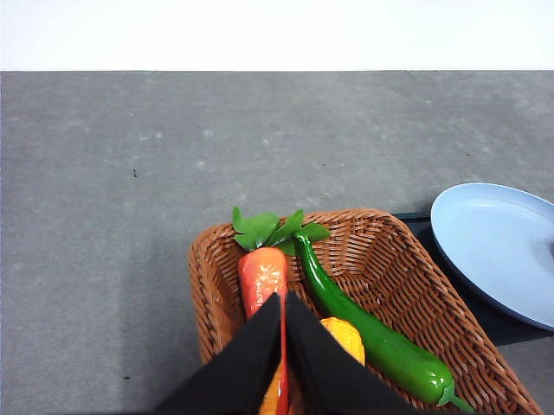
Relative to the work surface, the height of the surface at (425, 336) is 3.1cm.
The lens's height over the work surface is 30.5cm.
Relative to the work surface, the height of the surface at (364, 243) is 4.0cm.
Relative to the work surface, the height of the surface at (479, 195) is 1.8cm.
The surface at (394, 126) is 0.0cm above the work surface.
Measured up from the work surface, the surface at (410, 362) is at 4.2cm.
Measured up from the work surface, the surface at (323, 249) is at 3.7cm.
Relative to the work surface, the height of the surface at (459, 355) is 4.5cm.
